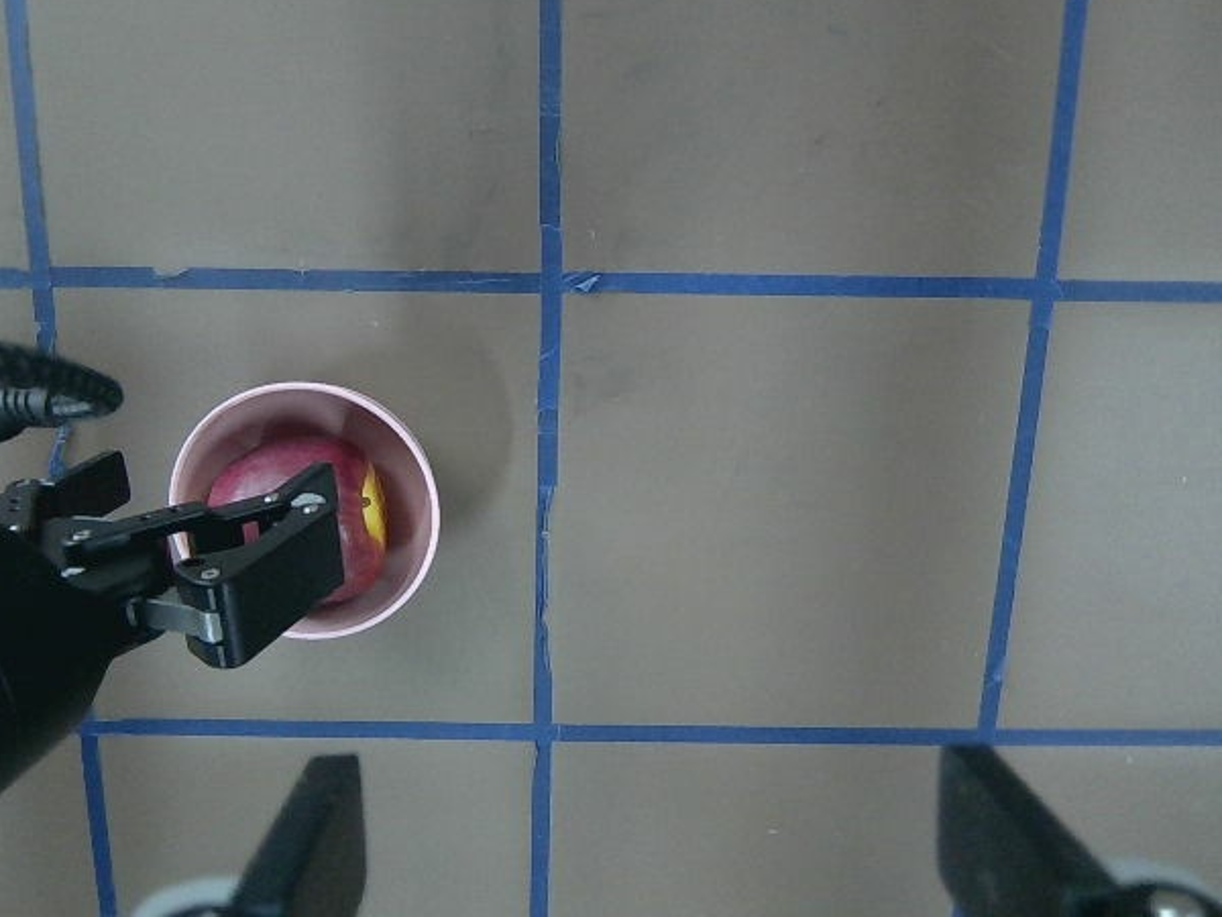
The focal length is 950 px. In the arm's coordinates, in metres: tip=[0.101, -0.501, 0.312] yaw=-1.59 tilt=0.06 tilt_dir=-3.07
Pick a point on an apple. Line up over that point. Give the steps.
Apple: at (255, 473)
Where the gripper would land: (600, 448)
Offset right in the image ≈ -0.152 m
Offset up in the image ≈ 0.002 m
Image right, in the arm's axes = (cos(yaw), sin(yaw)) = (cos(-1.59), sin(-1.59)) = (-0.019, -1.000)
Image up, in the arm's axes = (-sin(yaw), cos(yaw)) = (1.000, -0.019)
Move = offset right × image right + offset up × image up = -0.152 × (-0.019, -1.000) + 0.002 × (1.000, -0.019) = (0.005, 0.152) m
New position = tip + move = (0.101, -0.501) + (0.005, 0.152) = (0.106, -0.349) m
Length of the move = √(0.005² + 0.152²) = 0.152 m
Lined up already (within 0.02 m)? 0.152 ≥ 0.02, so no
